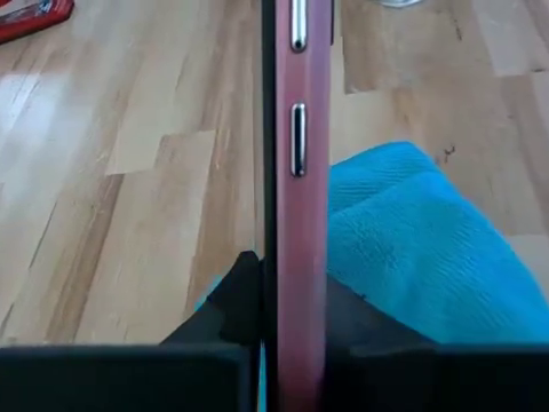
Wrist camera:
**How far does the spot at pixel (539, 226) lie from the point of view of this shot?**
18.1 centimetres

**How far does the spot at pixel (485, 123) lie from the point of view of this shot?**
21.8 centimetres

**How far does the spot at pixel (110, 293) lie from the point of view of this shot?**
21.3 centimetres

**How far does the spot at pixel (293, 288) lie from the point of view of this shot?**
6.1 centimetres

**How far does the spot at pixel (32, 231) lie from the point of view of this shot?**
25.4 centimetres

